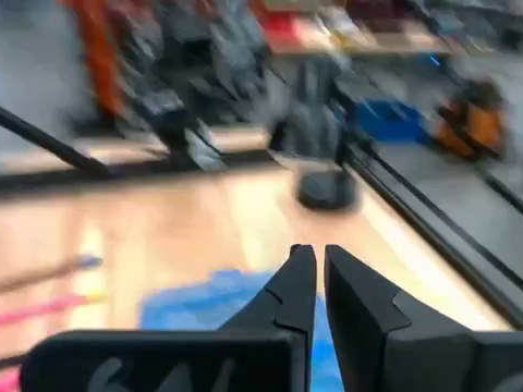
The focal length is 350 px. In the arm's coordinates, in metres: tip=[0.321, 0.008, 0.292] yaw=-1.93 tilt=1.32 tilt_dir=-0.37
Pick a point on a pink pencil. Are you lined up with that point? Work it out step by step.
Pink pencil: pixel (70, 301)
Going straight down, the gripper lands: below the image
Error right in the image ≈ -0.261 m
Error up in the image ≈ 0.204 m
Image right, in the arm's axes = (cos(yaw), sin(yaw)) = (cos(-1.93), sin(-1.93)) = (-0.352, -0.936)
Image up, in the arm's axes = (-sin(yaw), cos(yaw)) = (0.936, -0.352)
Move = error right × image right + error up × image up = -0.261 × (-0.352, -0.936) + 0.204 × (0.936, -0.352) = (0.283, 0.172) m
New position = tip + move = (0.321, 0.008) + (0.283, 0.172) = (0.604, 0.180) m
Distance to move = √(0.283² + 0.172²) = 0.331 m
Lined up (within 0.02 m)? 0.331 ≥ 0.02, so no
